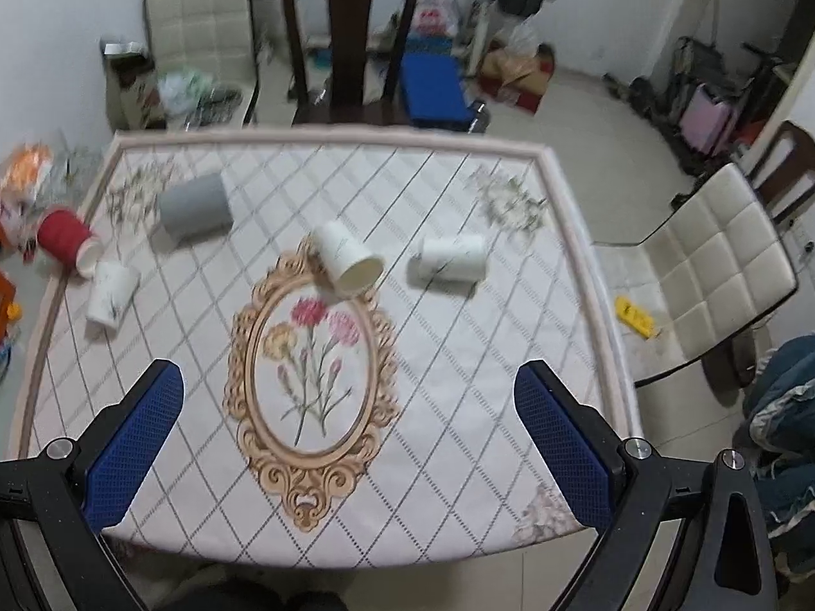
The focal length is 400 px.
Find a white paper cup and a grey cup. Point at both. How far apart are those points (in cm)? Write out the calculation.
White paper cup: at (353, 266), depth ≈ 49.8 cm
Grey cup: at (192, 209), depth ≈ 53.7 cm
Gap across the image ≈ 24.3 cm
Depth gap = 53.7 − 49.8 = 3.9 cm
Distance = √(gap across the image² + depth gap²) = √(24.3² + 3.9²) = 24.6 cm
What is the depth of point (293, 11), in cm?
105.6
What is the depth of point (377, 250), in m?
0.589
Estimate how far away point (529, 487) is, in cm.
39.8
